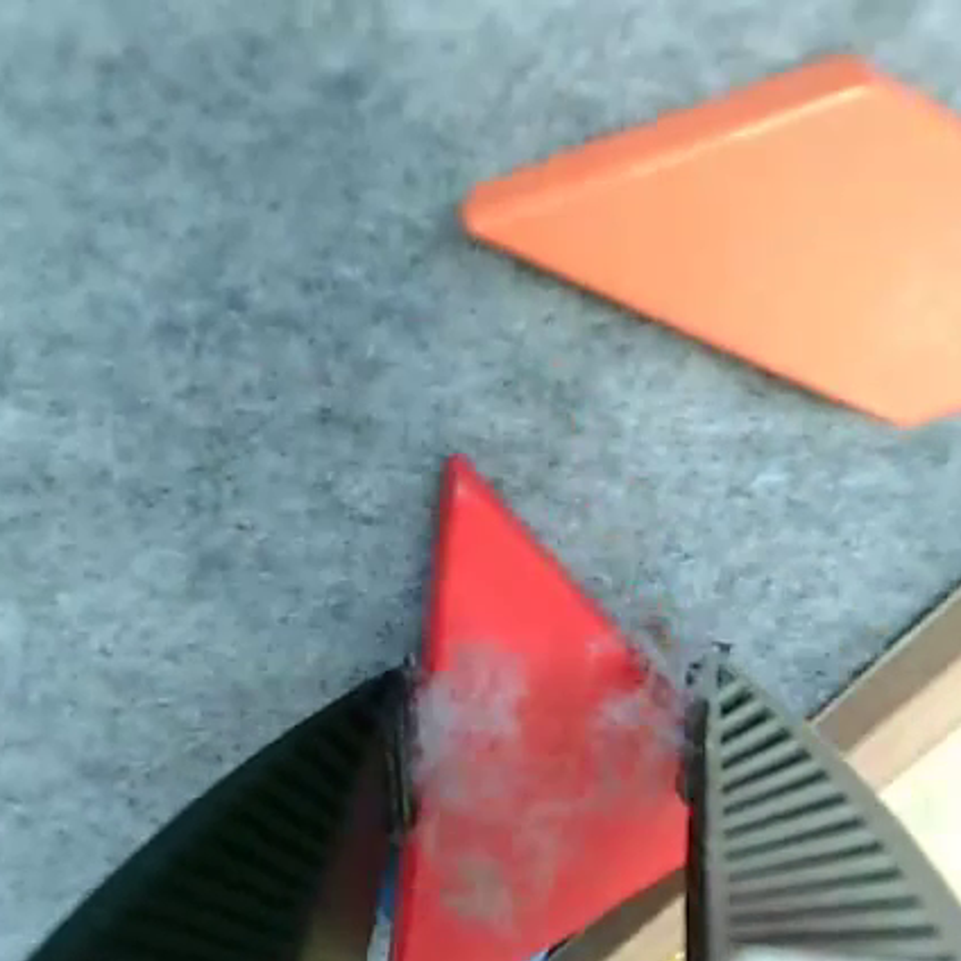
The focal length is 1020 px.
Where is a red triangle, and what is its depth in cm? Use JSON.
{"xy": [549, 805], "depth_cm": 11.9}
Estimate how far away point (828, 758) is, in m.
0.11
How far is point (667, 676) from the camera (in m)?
0.12
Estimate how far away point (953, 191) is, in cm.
8.6
